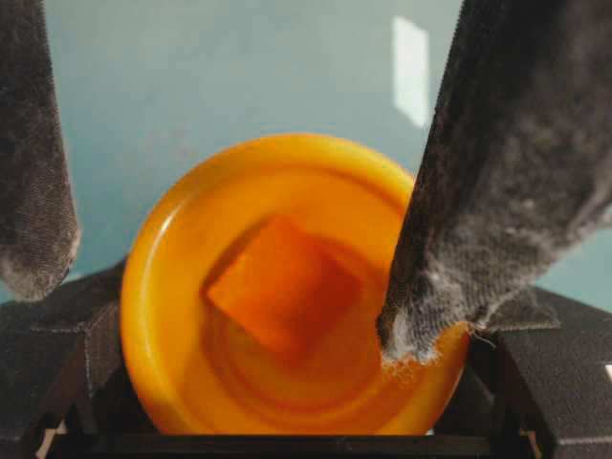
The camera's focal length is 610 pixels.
Depth of the surface at (336, 93) from the viewer? Write numbers in words.
Twenty-two centimetres

Find the distance between the surface at (380, 47) and the camera. Write numbers in words.
Twenty-two centimetres

At what distance from the camera does the surface at (333, 97) appear? Write numbers in words.
Twenty-two centimetres

What's the depth to the surface at (305, 47)? Write numbers in words.
Twenty-two centimetres

Report the point-to-point distance between the surface at (296, 28) and the surface at (336, 93). Write numbers in words.
Three centimetres

How far away does the surface at (251, 125) sit from the point where this was shot? Write numbers in words.
Twenty-one centimetres

